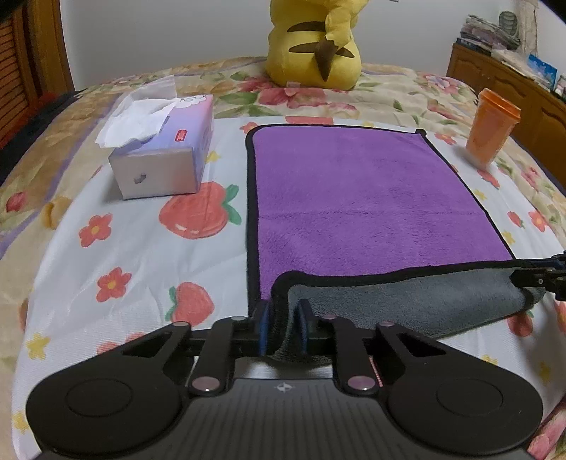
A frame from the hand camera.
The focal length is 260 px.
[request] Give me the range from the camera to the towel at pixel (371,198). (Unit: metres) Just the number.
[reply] 0.261
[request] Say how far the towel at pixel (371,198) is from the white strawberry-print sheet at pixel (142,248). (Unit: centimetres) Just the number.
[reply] 22.8
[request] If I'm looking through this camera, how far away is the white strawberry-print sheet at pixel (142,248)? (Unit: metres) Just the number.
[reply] 0.207
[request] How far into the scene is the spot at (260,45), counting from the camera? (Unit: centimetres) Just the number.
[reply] 120.6
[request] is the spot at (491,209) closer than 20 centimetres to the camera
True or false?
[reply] false
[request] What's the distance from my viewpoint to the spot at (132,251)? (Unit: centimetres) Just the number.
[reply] 20.4
